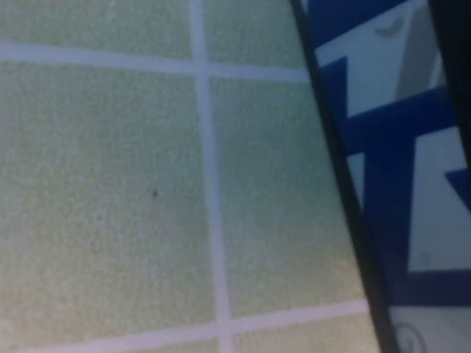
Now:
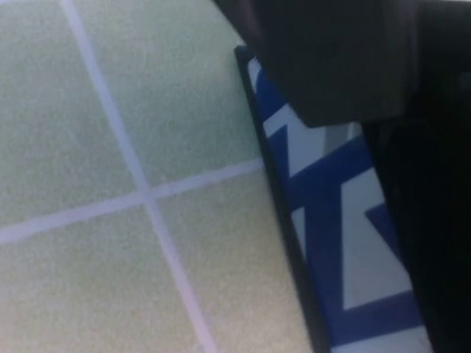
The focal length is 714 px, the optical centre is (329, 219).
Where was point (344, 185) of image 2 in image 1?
moved
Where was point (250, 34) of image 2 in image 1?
moved
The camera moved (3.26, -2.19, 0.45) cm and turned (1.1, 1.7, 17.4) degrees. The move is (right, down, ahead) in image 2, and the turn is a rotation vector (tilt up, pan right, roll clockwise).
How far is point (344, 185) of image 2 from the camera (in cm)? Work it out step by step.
Same point in image 1: it moved, so can't triangulate
Depth by eye: about 14.7 cm
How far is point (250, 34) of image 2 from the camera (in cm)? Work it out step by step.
Same point in image 1: it moved, so can't triangulate
Depth by eye: about 10.9 cm
